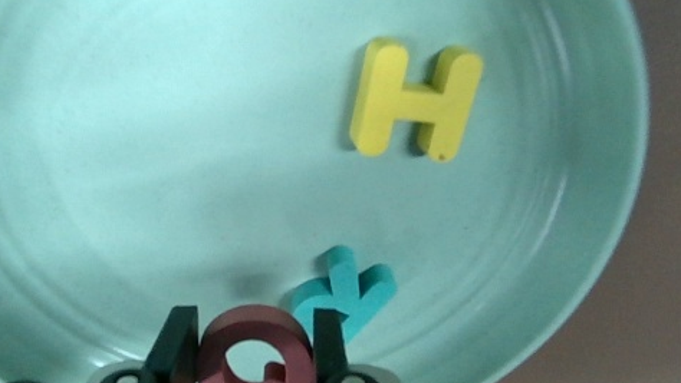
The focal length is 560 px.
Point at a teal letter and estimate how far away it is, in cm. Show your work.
Position in the image: (345, 291)
Edges: (318, 277), (372, 319)
Size in the image = sqrt((372 - 318)**2 + (319 - 277)**2) = 68 px
Real size ~ 2.3 cm
Depth = focal length * real size / size in the image = 560 * 2.3 / 68 = 18.9 cm
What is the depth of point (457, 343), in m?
0.19
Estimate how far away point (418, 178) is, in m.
0.17
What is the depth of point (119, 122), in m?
0.16
